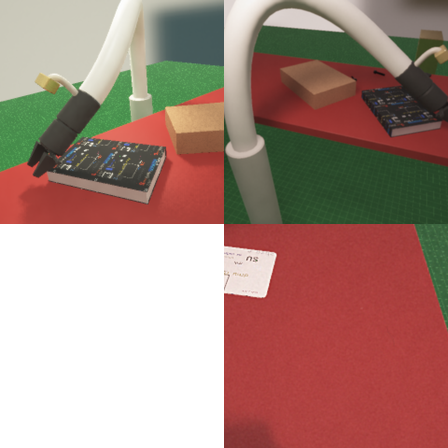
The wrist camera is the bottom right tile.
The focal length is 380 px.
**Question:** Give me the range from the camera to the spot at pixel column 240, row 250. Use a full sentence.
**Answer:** The distance between the lens and the spot at pixel column 240, row 250 is 12.0 inches.

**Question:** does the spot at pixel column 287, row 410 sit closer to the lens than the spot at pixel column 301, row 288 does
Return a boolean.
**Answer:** true

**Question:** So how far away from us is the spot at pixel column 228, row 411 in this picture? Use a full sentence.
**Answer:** The spot at pixel column 228, row 411 appears at a camera distance of 8.4 inches.

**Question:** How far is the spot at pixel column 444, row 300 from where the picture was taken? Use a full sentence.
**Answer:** The spot at pixel column 444, row 300 has a depth from the camera of 64.4 inches.

